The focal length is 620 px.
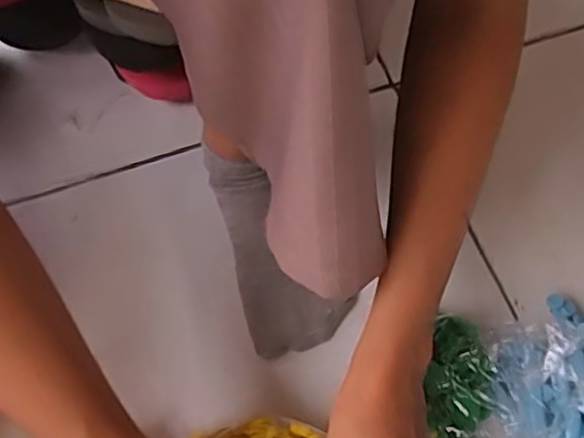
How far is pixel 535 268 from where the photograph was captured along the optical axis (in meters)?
0.475

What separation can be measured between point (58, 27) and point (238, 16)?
455mm

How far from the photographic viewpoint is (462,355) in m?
0.365

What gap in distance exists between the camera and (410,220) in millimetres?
331

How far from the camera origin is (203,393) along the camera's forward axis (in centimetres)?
46.2

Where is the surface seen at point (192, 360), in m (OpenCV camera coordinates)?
(-0.072, 0.110, 0.478)

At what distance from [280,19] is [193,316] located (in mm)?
309

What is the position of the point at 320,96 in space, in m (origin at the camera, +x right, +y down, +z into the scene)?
(0.012, -0.041, 0.229)

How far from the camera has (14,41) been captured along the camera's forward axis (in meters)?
0.632

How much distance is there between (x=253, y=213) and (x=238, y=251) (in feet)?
0.109

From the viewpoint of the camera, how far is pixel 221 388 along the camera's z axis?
0.464m

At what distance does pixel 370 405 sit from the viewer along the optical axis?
325mm

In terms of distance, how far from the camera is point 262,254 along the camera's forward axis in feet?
1.548

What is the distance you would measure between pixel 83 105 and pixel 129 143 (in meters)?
0.055

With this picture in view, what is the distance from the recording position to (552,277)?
467 mm

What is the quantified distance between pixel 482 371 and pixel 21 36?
1.653ft

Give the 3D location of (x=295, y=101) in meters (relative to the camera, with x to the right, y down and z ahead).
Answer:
(0.004, -0.043, 0.253)
